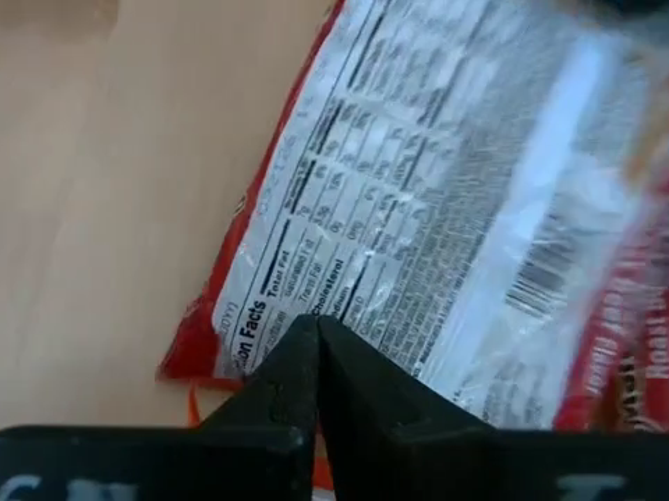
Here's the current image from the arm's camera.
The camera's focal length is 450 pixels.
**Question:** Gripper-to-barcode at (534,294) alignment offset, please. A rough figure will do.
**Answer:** right 0.05 m, up 0.01 m

